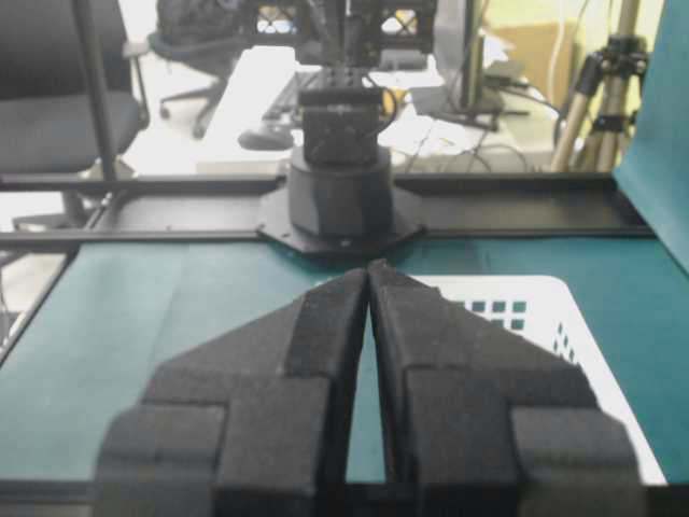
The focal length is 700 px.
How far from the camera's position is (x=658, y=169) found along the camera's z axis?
82.7 centimetres

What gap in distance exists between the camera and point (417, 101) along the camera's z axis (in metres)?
1.419

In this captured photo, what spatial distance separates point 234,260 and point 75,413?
259mm

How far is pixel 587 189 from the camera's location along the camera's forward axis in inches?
36.88

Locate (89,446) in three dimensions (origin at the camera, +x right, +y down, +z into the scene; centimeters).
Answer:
(-18.4, 13.1, 51.5)

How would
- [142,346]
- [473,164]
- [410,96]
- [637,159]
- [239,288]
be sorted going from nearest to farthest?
[142,346] < [239,288] < [637,159] < [473,164] < [410,96]

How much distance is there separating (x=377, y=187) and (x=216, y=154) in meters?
0.431

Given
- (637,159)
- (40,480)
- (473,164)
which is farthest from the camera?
(473,164)

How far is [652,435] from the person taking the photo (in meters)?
0.536

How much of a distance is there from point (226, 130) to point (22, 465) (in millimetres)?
781

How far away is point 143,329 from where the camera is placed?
25.38 inches

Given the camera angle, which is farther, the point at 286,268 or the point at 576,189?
the point at 576,189

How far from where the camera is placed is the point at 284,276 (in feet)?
2.390

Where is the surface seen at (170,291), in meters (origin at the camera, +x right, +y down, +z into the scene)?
(-0.170, 0.023, 0.700)

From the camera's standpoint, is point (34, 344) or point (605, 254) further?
point (605, 254)

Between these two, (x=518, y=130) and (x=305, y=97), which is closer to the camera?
(x=305, y=97)

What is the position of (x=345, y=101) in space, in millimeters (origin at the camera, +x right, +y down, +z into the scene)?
(5, -164, 691)

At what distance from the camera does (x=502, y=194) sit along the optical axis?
92.1cm

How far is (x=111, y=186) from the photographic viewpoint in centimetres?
90.4

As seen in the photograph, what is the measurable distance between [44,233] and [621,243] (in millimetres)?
658

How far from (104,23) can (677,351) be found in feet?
6.113

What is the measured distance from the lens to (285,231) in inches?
30.58

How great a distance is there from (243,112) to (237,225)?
495mm
